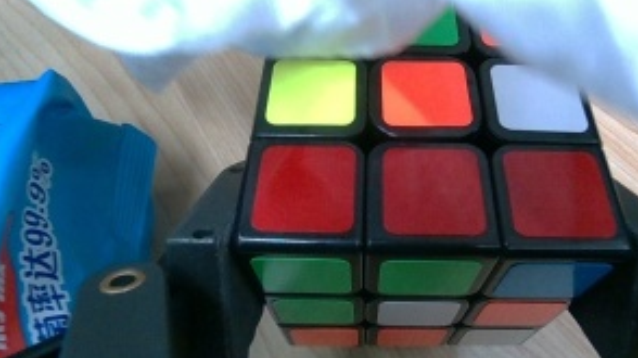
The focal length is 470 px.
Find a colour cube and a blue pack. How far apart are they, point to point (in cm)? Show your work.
Colour cube: at (430, 220), depth ≈ 6.9 cm
Blue pack: at (29, 174), depth ≈ 9.0 cm
Offset in the image plane ≈ 7.4 cm
Depth offset = 9.0 - 6.9 = 2.1 cm
Distance = √(offset in the image plane² + depth offset²) = √(7.4² + 2.1²) = 7.7 cm
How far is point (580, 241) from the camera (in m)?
0.068
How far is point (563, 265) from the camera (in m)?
0.069
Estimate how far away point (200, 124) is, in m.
0.180
